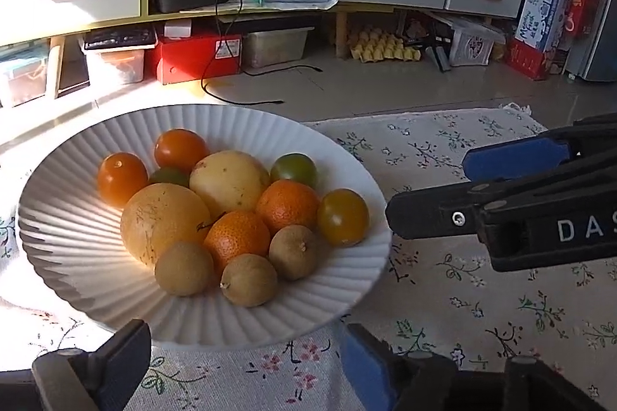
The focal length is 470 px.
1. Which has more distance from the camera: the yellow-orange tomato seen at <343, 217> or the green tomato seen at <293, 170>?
The green tomato.
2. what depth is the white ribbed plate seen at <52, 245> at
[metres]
0.223 m.
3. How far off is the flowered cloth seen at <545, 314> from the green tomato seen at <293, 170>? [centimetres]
18.5 cm.
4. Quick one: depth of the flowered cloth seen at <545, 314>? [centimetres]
24.9 cm.
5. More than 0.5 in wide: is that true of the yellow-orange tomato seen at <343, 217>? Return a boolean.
True
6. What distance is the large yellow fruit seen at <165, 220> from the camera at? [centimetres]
23.1 cm.
